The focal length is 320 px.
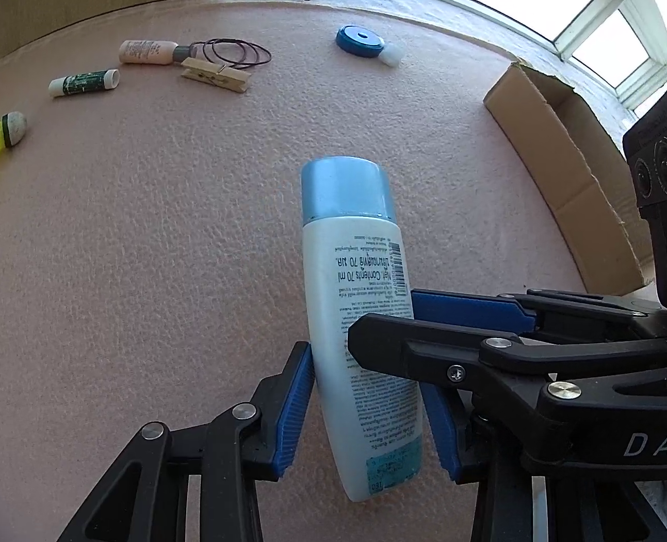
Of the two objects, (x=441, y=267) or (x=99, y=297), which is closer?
(x=99, y=297)

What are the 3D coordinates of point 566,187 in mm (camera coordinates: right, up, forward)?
(210, 77, 225)

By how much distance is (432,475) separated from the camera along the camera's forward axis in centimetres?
14.0

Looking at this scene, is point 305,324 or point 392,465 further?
point 305,324

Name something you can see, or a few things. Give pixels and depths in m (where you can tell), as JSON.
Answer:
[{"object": "white lotion bottle", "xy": [360, 307]}, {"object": "blue round case", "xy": [360, 41], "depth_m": 0.248}, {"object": "green lip balm", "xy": [84, 83]}, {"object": "wooden clothespin", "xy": [215, 75], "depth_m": 0.189}, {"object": "open cardboard box", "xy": [566, 163], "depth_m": 0.217}, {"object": "small pink tube", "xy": [151, 53], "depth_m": 0.180}]

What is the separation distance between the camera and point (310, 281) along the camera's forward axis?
116 mm

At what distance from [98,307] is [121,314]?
1.5 centimetres

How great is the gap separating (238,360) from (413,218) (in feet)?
0.444

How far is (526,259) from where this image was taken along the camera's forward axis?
216 mm

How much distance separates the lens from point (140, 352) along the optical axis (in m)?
0.128

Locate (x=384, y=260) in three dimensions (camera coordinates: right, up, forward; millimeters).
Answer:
(19, 4, 117)

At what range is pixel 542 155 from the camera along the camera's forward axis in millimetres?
240

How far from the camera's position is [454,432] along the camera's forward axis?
0.224ft

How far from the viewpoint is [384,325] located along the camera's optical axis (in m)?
0.095

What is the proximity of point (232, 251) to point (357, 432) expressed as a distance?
0.106m

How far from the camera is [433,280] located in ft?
0.607

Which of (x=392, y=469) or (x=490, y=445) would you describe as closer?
(x=490, y=445)

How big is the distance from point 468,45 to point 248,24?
1.060 feet
